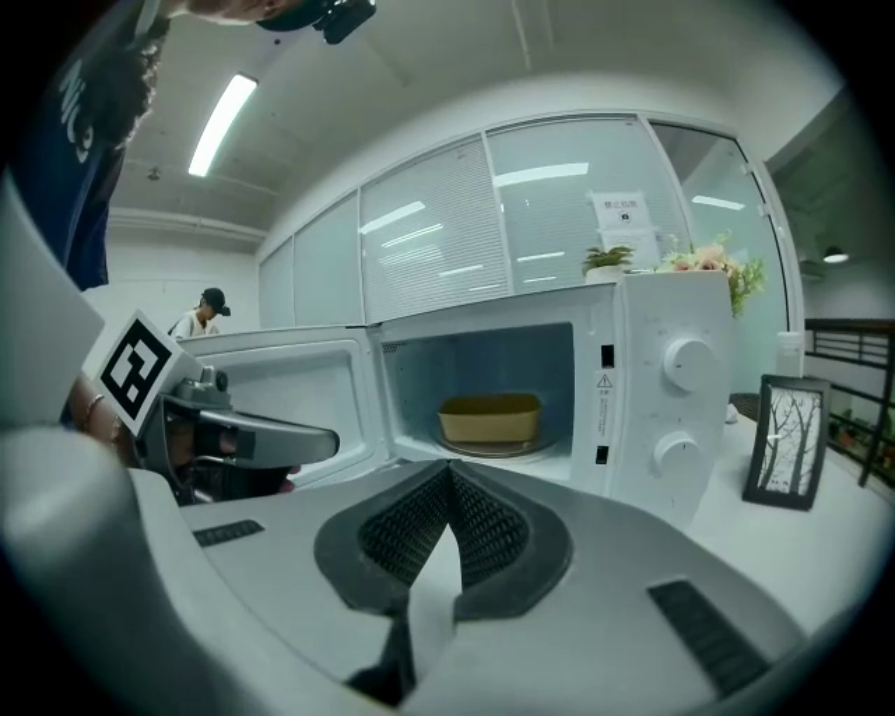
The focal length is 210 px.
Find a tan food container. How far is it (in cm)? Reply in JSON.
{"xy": [490, 418], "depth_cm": 30.2}
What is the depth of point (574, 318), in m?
0.19
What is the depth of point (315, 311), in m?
1.79
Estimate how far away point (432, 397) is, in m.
0.45
